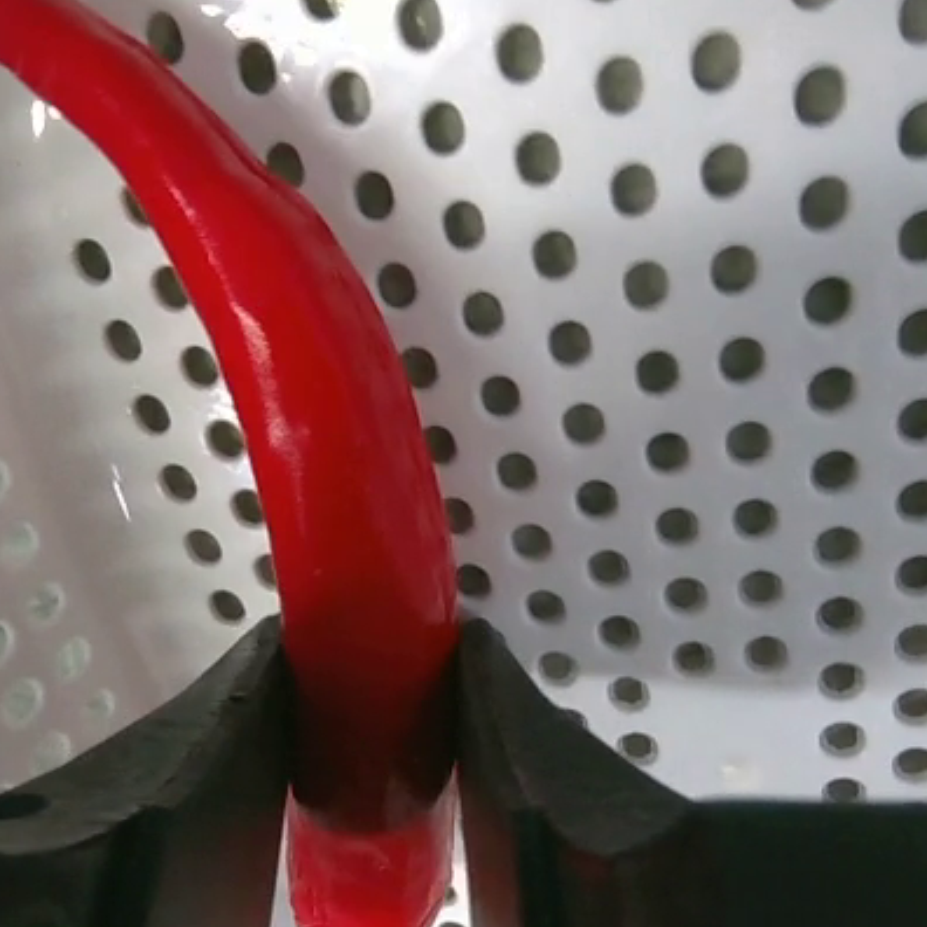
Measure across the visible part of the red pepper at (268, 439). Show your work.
Actual size: about 13.1 cm
Endpoints: (102, 20), (446, 886)
Size in pixels = sqrt((446 - 102)^2 + (886 - 20)^2) = 932 px
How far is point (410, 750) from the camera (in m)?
0.129
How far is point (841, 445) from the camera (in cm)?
12.2
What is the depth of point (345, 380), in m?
0.107
